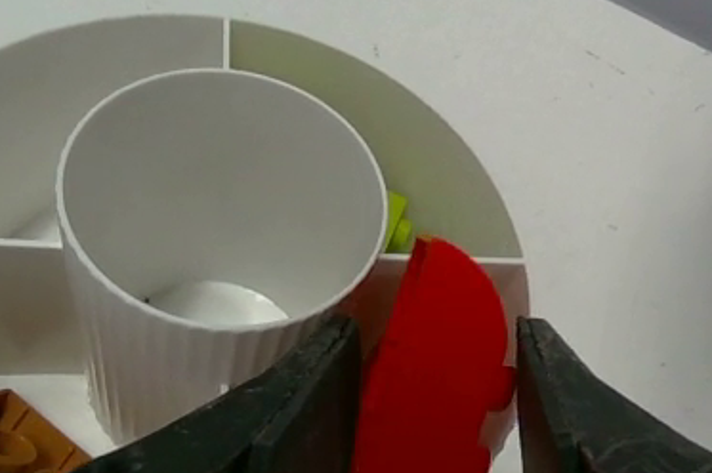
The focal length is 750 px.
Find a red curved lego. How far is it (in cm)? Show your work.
Position in the image: (436, 376)
Endpoints: (363, 400), (478, 434)
Apparent size = √((478 − 363)² + (434 − 400)²) = 120 px
Physical size ≈ 2.3 cm
Depth = focal length × physical size ÷ apparent size = 750 × 2.3 ÷ 120 = 14.4 cm
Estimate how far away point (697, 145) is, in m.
0.39
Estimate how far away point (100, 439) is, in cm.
20.2
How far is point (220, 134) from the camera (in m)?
0.17
